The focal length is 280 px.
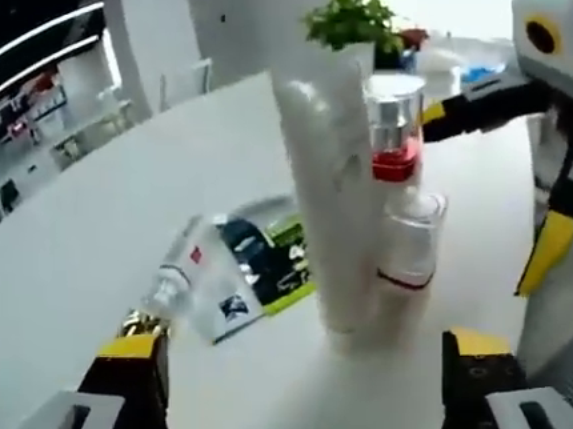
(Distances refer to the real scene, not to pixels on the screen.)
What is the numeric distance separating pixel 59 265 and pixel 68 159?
4.296m

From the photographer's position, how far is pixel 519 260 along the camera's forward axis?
0.203 metres

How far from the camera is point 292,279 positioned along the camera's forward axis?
0.248m

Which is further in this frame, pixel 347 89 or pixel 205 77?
pixel 205 77

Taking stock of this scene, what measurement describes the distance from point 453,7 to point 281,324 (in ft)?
7.677

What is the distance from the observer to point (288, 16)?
221.5cm

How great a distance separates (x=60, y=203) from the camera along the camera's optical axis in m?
0.530

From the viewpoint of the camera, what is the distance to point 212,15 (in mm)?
2575

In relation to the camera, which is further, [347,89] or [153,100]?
[153,100]

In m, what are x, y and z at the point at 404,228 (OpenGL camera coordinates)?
(0.051, -0.006, -0.115)

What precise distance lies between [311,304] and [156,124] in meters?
0.898

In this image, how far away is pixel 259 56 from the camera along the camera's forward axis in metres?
2.680

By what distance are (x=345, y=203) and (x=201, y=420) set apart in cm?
18.0

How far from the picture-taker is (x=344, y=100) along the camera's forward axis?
0.099 meters

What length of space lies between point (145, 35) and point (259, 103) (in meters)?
2.122

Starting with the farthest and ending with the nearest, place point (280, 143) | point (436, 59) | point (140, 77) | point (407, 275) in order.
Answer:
1. point (140, 77)
2. point (436, 59)
3. point (280, 143)
4. point (407, 275)

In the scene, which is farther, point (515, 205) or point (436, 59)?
point (436, 59)

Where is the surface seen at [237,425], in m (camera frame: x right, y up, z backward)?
(-0.035, -0.144, -0.152)

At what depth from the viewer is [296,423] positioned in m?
0.149

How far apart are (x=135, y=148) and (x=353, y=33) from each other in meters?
0.771

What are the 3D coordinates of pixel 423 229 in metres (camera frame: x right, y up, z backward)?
(0.058, -0.007, -0.110)

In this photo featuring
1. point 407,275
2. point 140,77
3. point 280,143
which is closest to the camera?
point 407,275

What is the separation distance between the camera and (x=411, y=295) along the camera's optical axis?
0.131 m
